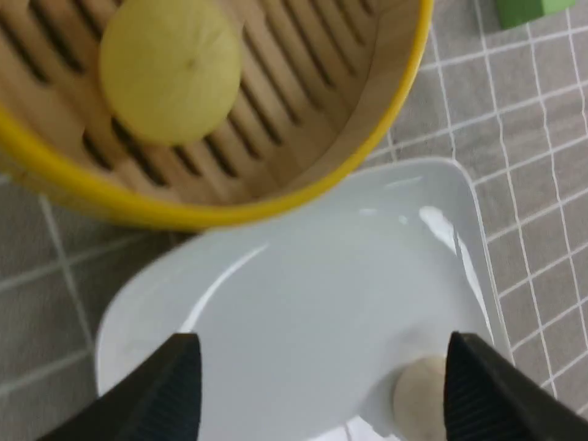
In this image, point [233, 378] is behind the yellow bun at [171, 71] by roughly 4.9 cm.
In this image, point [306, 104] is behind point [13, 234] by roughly 3.6 cm.
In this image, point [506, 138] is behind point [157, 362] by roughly 31.6 cm.
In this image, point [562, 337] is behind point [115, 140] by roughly 21.3 cm.
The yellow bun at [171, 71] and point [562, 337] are 37.5 cm apart.
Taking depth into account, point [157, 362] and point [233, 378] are 17.7 cm apart.
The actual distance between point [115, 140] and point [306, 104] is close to 9.5 cm.
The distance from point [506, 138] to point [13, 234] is 33.8 cm.
